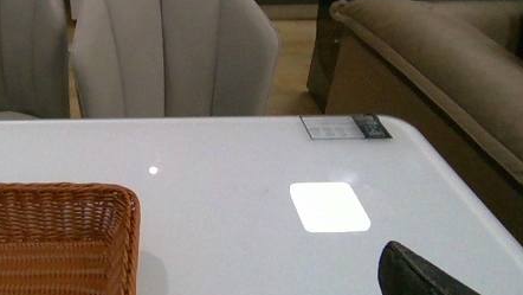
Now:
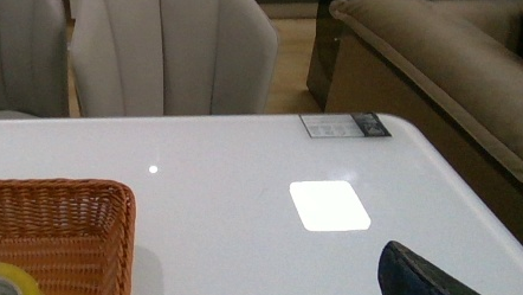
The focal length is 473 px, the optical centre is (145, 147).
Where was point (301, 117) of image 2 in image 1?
[301, 119]
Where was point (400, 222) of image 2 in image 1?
[400, 222]
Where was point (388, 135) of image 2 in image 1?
[389, 137]
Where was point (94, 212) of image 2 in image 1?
[98, 217]
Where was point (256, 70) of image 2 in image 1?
[257, 72]
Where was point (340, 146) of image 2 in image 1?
[341, 148]
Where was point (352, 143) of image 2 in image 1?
[352, 145]
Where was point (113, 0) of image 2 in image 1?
[114, 2]
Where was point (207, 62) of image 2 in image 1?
[208, 63]
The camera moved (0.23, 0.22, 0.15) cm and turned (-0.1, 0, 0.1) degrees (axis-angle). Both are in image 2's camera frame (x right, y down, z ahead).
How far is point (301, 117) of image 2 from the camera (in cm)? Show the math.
Same point in image 1: (301, 119)
Lens distortion: small
Corrected for the turn = (301, 119) rotated by (0.1, 0, -0.1) degrees = (301, 118)
Disparity in y = 118 - 117 = 1 px, too small to triangulate
Estimated depth ≈ 84.0 cm
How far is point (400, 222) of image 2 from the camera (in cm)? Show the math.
Same point in image 1: (400, 222)
Lens distortion: small
Corrected for the turn = (400, 222) rotated by (0.1, 0, -0.1) degrees = (400, 221)
Disparity in y = 221 - 222 = -1 px, too small to triangulate
Estimated depth ≈ 62.0 cm
